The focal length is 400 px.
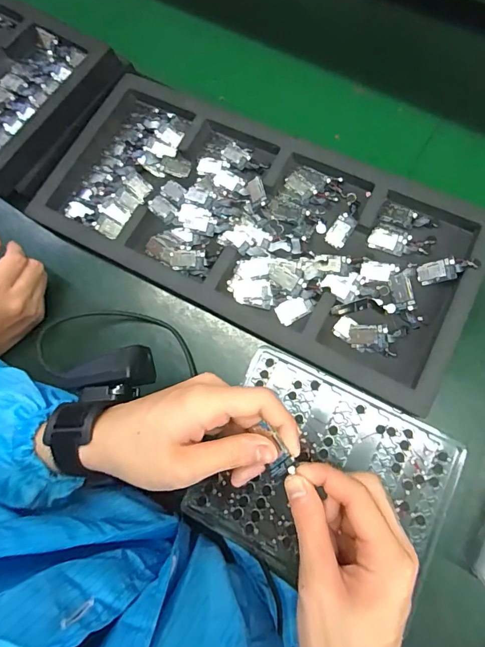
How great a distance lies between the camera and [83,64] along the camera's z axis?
473 millimetres

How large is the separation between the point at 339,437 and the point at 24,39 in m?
0.612

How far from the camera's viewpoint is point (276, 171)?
0.435 m

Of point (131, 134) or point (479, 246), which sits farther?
point (131, 134)

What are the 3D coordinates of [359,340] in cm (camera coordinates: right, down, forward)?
(11.9, 1.4, 39.1)

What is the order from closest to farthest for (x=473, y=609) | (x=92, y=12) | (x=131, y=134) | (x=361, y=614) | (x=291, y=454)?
1. (x=361, y=614)
2. (x=291, y=454)
3. (x=473, y=609)
4. (x=131, y=134)
5. (x=92, y=12)

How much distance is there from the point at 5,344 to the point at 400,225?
43.7 centimetres

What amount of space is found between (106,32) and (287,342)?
0.621 meters

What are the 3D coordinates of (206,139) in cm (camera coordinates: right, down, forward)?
(-4.2, -22.7, 46.1)

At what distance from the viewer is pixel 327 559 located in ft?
0.824

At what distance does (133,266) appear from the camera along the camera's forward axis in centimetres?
44.9

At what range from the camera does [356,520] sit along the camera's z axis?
0.258 m

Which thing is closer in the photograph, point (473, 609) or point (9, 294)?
point (473, 609)

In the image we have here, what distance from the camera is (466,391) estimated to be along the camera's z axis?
38.3 cm

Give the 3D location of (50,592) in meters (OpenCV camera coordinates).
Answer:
(-0.100, 0.140, 0.246)

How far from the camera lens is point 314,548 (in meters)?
0.255

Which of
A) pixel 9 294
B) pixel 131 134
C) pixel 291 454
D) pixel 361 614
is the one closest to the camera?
pixel 361 614

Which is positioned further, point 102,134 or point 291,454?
point 102,134

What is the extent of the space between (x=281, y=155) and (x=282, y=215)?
7.3 centimetres

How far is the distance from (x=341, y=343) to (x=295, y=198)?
0.171 m

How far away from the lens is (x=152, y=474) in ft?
0.933

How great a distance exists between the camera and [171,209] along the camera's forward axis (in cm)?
46.2
